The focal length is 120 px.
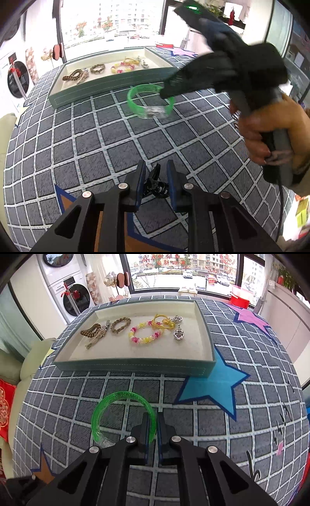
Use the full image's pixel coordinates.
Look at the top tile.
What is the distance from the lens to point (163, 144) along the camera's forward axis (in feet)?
0.524

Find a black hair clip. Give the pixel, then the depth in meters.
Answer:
(155,184), 0.111 meters

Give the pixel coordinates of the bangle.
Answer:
(135,105)

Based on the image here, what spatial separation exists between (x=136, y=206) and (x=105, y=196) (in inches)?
0.87

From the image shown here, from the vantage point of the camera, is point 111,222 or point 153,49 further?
point 153,49

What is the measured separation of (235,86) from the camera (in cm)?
6.6

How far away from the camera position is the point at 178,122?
187mm

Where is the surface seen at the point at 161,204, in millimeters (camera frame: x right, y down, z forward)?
(6, 78, 113)

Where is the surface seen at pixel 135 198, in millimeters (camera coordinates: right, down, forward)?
(-13, 42, 67)

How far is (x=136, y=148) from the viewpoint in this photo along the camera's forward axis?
15.2 cm

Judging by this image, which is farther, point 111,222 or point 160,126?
point 160,126

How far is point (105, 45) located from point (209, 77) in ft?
7.198

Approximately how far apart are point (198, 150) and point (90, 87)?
21.8 cm

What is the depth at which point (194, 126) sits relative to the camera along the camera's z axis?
0.186 meters

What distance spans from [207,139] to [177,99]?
9.8 cm

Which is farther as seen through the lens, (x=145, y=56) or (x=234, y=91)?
(x=145, y=56)

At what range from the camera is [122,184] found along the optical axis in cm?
7.5

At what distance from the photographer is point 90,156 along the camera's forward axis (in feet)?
0.445

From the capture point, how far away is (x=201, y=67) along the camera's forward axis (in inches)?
2.82
